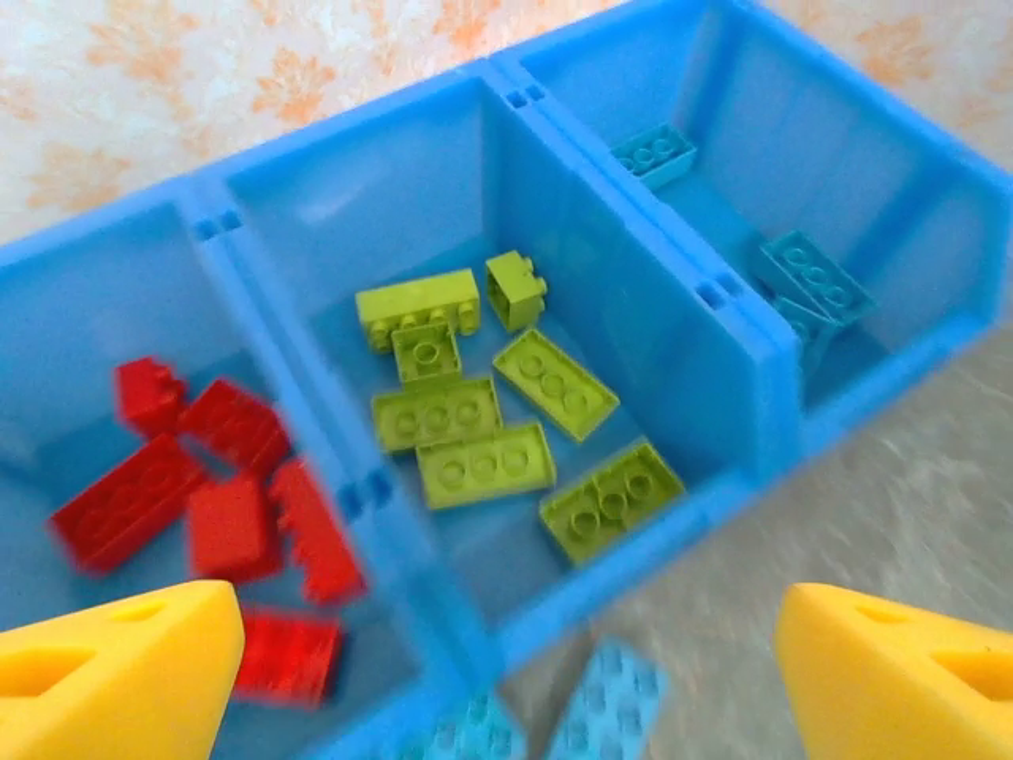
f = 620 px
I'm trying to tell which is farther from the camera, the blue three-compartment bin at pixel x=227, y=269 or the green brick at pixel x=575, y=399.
Probably the green brick.
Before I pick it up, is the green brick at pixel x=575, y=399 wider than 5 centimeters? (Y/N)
N
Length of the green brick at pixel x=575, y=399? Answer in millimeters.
Probably 64 millimeters.
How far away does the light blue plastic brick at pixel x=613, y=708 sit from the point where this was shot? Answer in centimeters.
25.5 centimeters from the camera.
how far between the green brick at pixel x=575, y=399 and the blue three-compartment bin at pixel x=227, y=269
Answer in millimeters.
Approximately 179 millimeters.
